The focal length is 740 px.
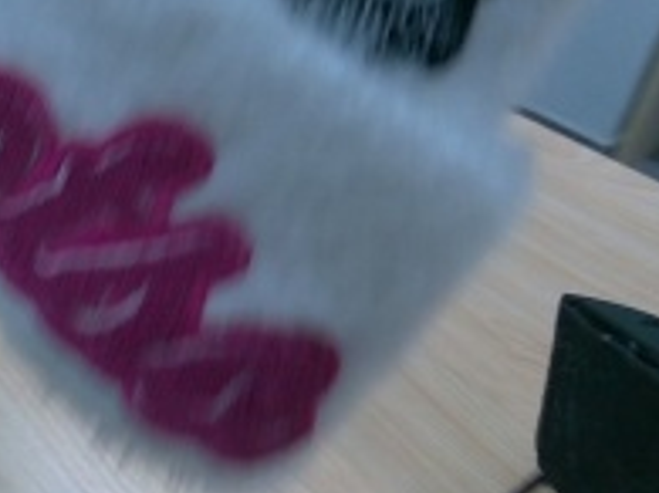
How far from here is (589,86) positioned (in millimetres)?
1534

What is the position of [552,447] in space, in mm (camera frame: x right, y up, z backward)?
(27, -25, -96)

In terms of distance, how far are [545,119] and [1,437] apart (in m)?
1.477

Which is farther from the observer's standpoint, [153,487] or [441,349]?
[441,349]

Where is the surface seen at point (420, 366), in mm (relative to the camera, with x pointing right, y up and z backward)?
(43, -60, -374)

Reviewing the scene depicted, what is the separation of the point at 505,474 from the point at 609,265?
0.169 m

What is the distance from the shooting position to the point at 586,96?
1.549 m

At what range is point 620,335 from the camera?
0.285ft

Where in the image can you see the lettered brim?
(160, 288)

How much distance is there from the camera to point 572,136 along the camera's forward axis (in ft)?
5.252

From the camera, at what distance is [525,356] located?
38.9 cm

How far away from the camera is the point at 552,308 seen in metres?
0.419

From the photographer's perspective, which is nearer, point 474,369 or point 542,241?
point 474,369

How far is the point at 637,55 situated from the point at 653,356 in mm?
1509

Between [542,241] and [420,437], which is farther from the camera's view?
[542,241]

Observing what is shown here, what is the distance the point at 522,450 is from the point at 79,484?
0.197 meters

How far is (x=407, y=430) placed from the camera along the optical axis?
34.4 cm

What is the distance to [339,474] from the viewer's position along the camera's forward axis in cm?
32.0
